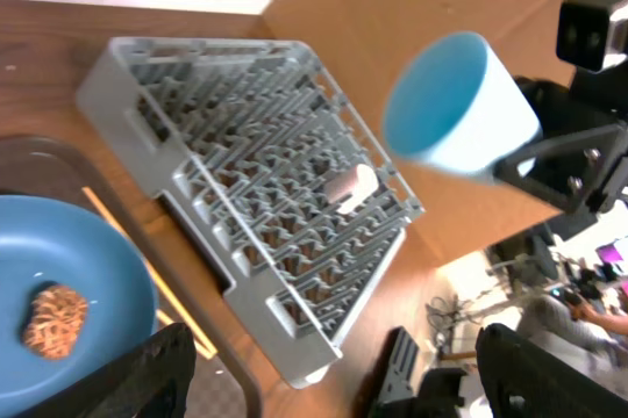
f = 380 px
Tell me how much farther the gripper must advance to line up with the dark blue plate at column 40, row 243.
23.0 cm from the fingertips.
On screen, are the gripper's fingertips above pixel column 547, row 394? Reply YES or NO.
YES.
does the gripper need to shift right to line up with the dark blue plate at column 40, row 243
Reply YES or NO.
NO
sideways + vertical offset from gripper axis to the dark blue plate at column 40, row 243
It's 28.1 cm left and 11.1 cm down.
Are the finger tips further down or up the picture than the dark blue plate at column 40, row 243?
The finger tips are further down in the picture.
